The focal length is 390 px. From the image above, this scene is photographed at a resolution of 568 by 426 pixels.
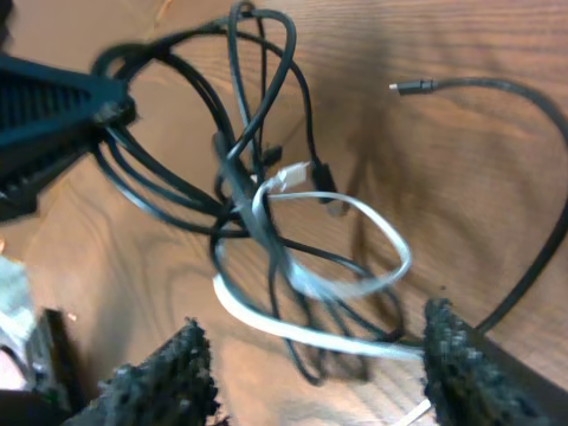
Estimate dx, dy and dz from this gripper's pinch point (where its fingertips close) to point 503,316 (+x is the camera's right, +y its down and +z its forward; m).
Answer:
(0.103, 0.016, 0.087)

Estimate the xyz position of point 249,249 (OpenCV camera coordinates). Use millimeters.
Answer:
(-30, 31, 335)

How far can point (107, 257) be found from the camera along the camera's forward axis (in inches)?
21.23

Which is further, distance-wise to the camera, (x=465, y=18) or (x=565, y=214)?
(x=465, y=18)

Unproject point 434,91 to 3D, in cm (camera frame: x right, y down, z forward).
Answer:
(10.6, -8.5, 26.3)

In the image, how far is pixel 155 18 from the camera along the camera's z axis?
2.799 ft

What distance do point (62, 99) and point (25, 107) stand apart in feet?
0.050

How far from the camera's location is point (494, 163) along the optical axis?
0.215 m

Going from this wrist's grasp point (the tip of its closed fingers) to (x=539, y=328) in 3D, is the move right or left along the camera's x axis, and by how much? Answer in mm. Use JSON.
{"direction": "right", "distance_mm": 113}

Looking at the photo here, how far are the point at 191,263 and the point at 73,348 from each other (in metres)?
0.240

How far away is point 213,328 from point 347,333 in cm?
13.6

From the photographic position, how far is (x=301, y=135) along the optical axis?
34.7 centimetres

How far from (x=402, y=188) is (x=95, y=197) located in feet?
1.919

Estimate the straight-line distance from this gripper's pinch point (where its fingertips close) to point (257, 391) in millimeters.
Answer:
198

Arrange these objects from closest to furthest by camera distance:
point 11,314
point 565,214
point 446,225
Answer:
point 565,214
point 446,225
point 11,314

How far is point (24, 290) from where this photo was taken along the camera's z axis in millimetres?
884

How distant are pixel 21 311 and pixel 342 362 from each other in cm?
92.5

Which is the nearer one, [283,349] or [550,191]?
[550,191]

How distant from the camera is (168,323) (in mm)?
376

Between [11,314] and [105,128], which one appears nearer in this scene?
[105,128]

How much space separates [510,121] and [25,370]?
0.573 meters

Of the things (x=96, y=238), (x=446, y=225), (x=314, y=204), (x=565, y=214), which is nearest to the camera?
(x=565, y=214)

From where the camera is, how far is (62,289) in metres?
0.608

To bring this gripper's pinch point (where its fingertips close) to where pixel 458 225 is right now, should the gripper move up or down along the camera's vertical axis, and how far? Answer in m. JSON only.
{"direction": "up", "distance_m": 0.027}

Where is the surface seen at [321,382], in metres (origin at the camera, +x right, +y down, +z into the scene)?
(0.023, 0.105, 0.237)

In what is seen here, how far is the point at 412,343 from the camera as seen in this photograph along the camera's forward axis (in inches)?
8.20

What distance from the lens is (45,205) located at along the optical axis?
2.824 feet
